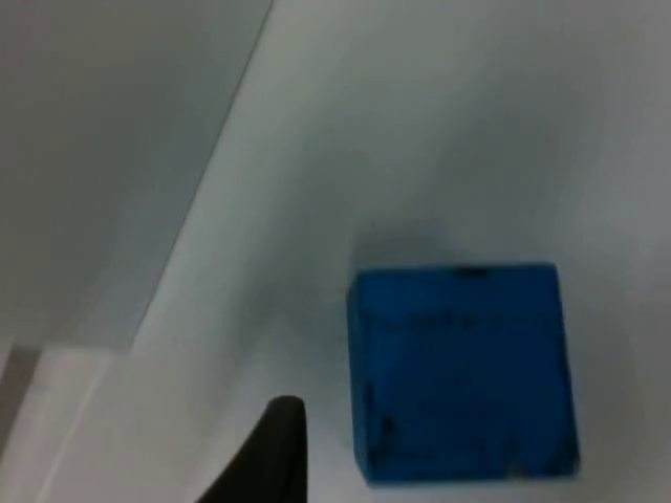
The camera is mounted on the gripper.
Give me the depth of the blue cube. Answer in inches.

5.7 inches

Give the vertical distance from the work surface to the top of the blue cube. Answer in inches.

1.9 inches

